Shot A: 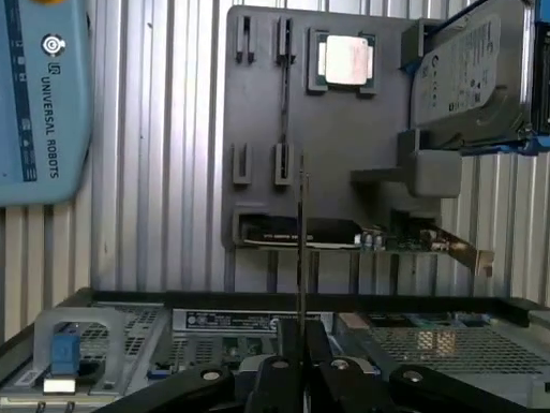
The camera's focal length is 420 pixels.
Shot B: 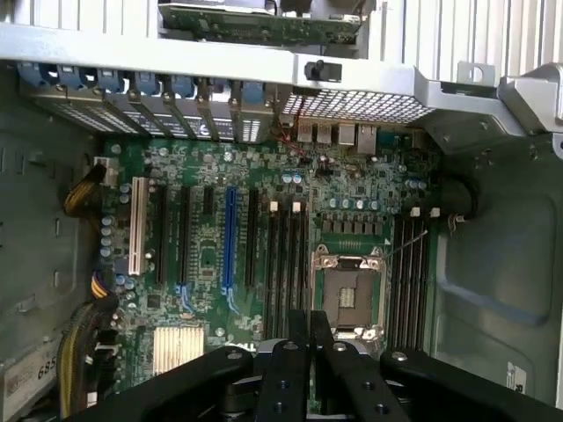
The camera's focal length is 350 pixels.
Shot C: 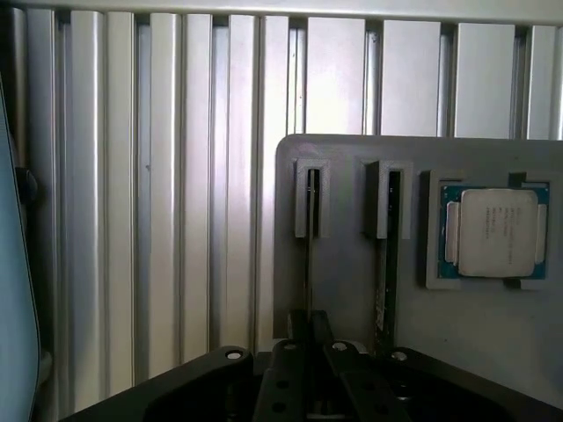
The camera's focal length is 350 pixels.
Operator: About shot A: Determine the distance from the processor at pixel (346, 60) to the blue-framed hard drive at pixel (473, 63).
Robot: 11.0 centimetres.
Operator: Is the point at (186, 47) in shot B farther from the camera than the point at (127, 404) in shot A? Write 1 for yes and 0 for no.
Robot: 1
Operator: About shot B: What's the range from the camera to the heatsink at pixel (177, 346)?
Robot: 31.8 centimetres.
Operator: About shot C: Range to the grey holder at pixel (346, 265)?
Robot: 17.7 centimetres.
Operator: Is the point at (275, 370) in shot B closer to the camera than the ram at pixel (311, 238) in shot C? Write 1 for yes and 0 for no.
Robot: 1
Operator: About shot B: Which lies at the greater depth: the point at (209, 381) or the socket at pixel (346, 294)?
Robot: The socket at pixel (346, 294).
